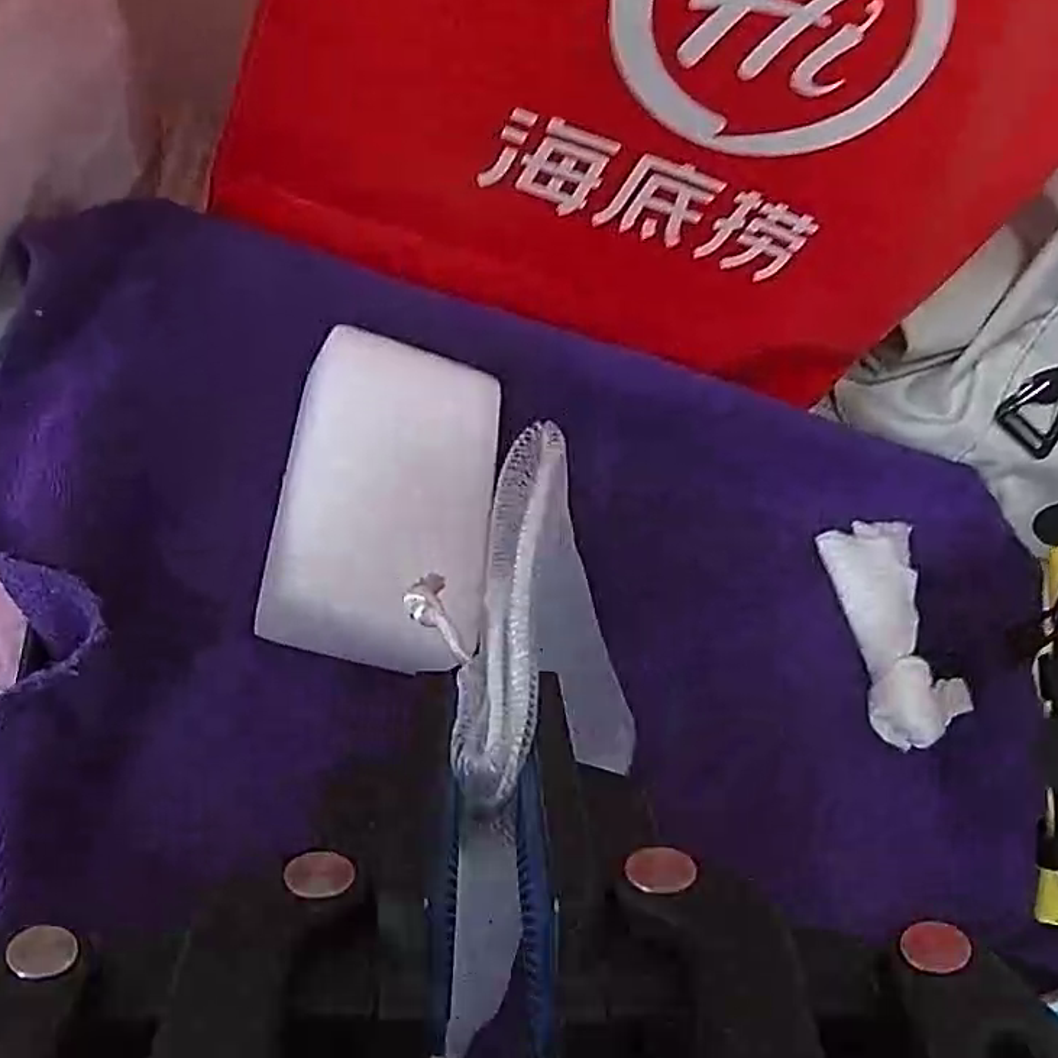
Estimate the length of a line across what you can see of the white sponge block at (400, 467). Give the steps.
True size ≈ 8.2 cm
Endpoints: (358, 661), (426, 353)
Size in the image = √((426 - 358)² + (661 - 353)²) = 315 px
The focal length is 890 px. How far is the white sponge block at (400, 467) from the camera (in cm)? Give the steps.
Depth = focal length × true size / size in the image = 890 × 8.2 / 315 = 23.2 cm
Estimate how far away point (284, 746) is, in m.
0.20
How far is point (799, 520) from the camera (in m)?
0.31
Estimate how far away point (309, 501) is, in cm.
20.4
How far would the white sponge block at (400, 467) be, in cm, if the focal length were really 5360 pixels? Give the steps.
Depth = focal length × true size / size in the image = 5360 × 8.2 / 315 = 139.5 cm
